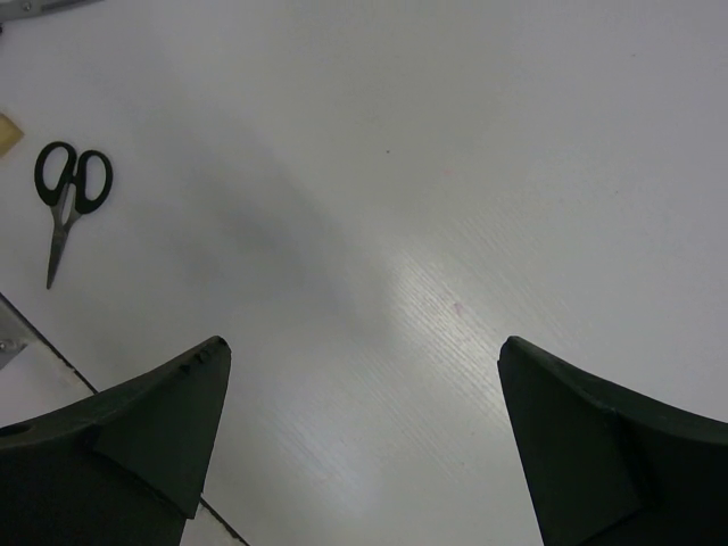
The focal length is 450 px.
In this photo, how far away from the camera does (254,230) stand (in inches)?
14.14

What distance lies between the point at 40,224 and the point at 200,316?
14.7 centimetres

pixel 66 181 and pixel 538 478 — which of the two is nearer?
pixel 538 478

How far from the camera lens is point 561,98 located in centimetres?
36.5

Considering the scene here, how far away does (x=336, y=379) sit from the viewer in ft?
1.198

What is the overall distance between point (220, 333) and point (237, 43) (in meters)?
0.233

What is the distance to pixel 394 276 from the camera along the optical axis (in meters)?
0.365

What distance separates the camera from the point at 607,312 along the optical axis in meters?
0.372

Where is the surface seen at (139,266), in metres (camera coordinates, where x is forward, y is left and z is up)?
(0.357, 0.185, 0.007)

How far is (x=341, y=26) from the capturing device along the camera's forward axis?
0.357 meters

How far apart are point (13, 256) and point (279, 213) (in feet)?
0.706

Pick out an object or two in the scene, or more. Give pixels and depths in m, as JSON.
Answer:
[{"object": "table", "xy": [455, 171], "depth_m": 0.364}]

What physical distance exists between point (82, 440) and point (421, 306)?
30.7cm

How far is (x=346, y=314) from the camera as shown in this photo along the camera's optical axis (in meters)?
0.364

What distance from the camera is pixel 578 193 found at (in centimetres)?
36.8

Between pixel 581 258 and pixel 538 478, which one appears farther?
pixel 581 258

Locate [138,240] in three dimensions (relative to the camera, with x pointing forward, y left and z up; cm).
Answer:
(35.6, 18.5, 2.8)
